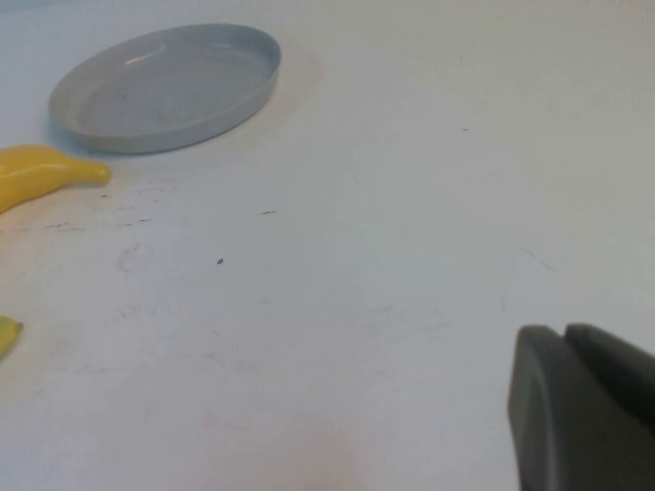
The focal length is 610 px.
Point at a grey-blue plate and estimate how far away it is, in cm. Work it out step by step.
Location: (163, 82)
Edge pixels: (49, 117), (280, 64)
Span in the image = √((280 - 49)² + (117 - 64)²) = 237 px
True span ≈ 17.8 cm
Distance = focal length × true span / span in the image = 610 × 17.8 / 237 = 45.8 cm
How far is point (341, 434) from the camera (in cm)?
25.2
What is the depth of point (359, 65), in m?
0.497
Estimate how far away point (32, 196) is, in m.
0.401
